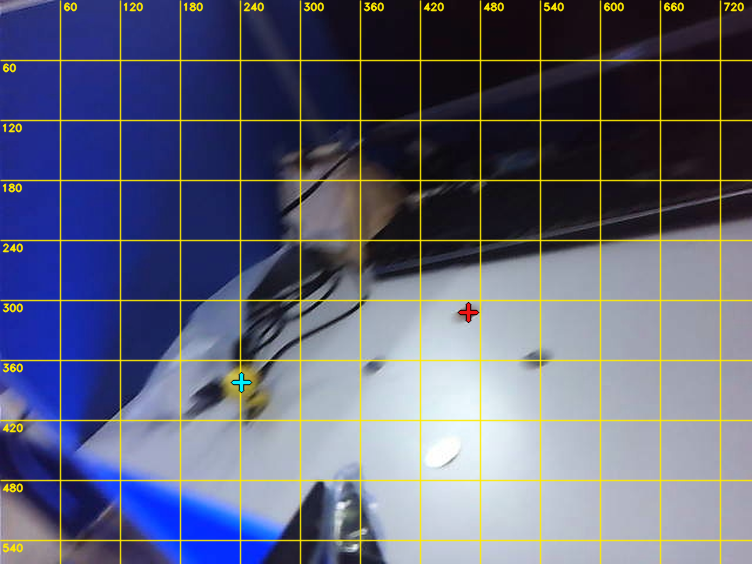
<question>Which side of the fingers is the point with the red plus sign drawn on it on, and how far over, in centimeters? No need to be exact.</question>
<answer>8 cm right</answer>
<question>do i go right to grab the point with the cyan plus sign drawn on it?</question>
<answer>No</answer>
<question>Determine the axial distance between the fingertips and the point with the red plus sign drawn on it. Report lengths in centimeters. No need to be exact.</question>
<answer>34 cm</answer>
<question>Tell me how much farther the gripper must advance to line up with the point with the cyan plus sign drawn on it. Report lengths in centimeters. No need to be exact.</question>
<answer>30 cm</answer>
